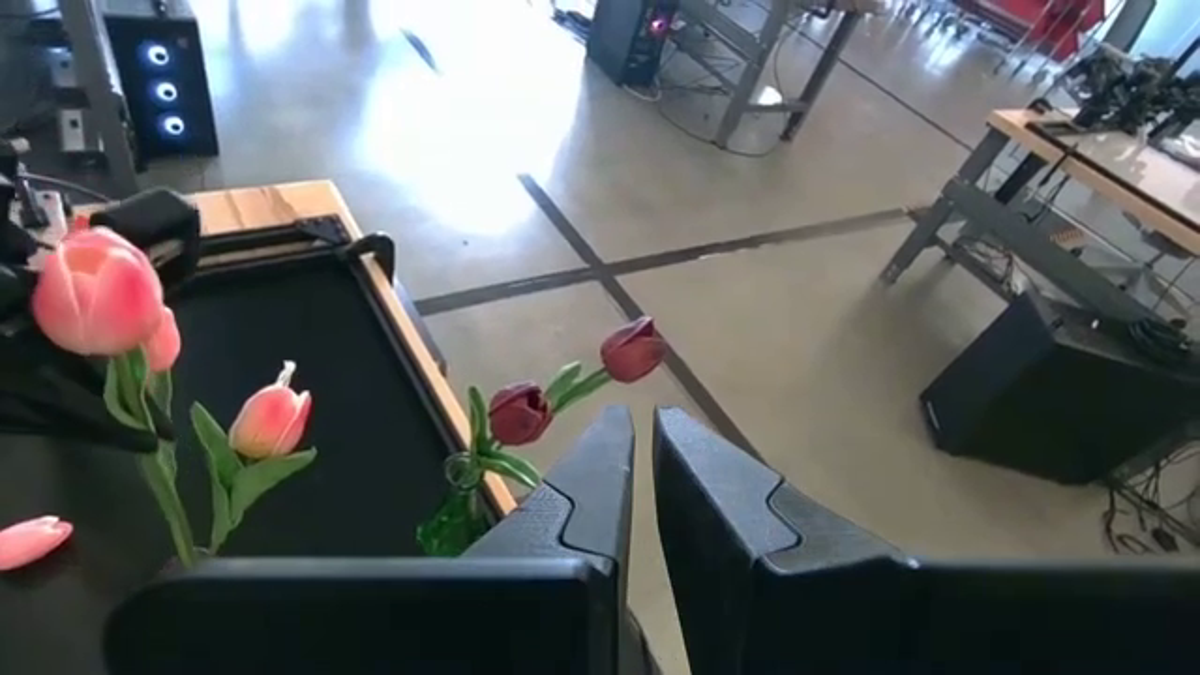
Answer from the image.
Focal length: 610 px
If a tape measure were stretched from the maroon tulip at (x=518, y=411) to the pink tulip at (x=272, y=419), which way would it unroll in the image, right or left?
(A) left
(B) right
Answer:
A
Which way would a fan aimed from the maroon tulip at (x=518, y=411) at the pink tulip at (x=272, y=419) push the air, left or right as seen by the camera?
(A) right
(B) left
Answer:
B
